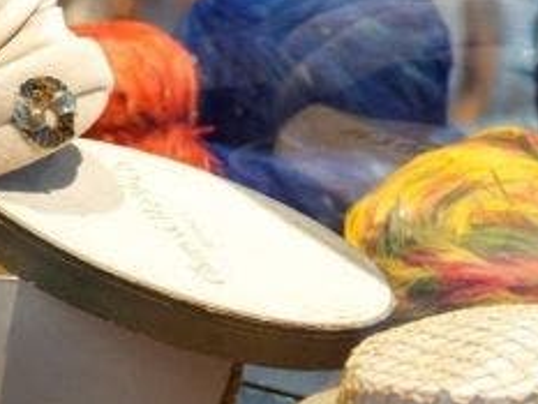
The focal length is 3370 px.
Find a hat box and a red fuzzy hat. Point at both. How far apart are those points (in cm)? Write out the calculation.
Hat box: at (102, 308), depth ≈ 205.2 cm
Red fuzzy hat: at (151, 93), depth ≈ 247.4 cm
Difference in the image plane ≈ 16.7 cm
Depth difference = 247.4 - 205.2 = 42.2 cm
Total distance = sqrt(difference in the image plane^2 + depth difference^2) = sqrt(16.7^2 + 42.2^2) = 45.4 cm
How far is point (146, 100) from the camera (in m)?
2.47
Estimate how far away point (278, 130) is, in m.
2.60
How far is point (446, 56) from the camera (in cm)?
261.3
